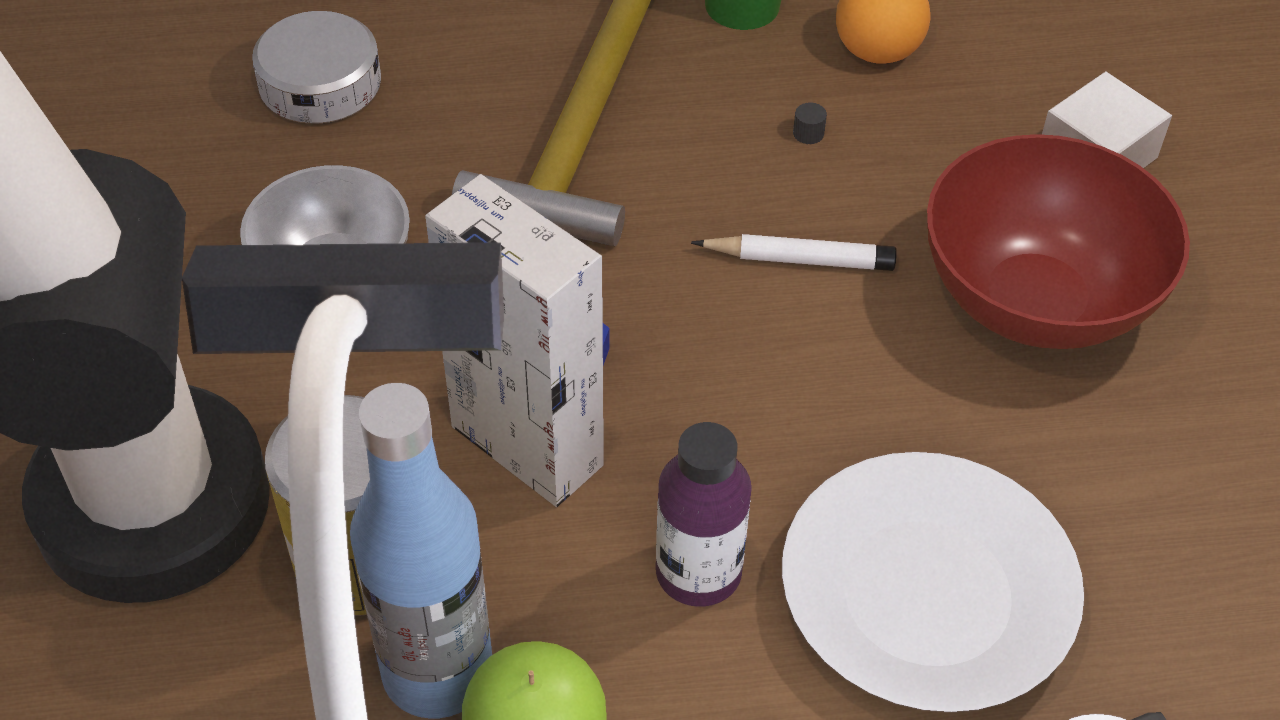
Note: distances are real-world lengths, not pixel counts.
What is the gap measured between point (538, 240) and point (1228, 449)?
17.44 inches

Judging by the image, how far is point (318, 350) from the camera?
17.54 inches

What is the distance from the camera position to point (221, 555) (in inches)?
36.94

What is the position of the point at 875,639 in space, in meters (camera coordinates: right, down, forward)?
(0.128, 0.152, 0.928)

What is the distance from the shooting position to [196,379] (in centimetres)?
103.8

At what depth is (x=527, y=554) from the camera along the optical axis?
3.161ft

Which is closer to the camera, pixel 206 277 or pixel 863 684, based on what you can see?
pixel 206 277

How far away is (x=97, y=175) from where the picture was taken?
0.83 metres

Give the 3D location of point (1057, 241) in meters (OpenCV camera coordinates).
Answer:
(0.270, -0.077, 1.107)

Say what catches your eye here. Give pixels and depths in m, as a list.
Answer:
- plate (933,581): 0.951 m
- bottle (417,560): 0.786 m

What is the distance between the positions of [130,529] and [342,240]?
0.26 meters

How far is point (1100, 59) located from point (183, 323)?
0.67 meters

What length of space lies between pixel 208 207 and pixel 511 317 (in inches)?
13.45

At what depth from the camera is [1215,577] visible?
3.148 feet

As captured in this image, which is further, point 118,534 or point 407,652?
point 118,534

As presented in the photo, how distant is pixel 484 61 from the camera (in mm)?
1218

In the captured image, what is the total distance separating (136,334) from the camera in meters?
0.79

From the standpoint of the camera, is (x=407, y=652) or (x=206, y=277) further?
(x=407, y=652)
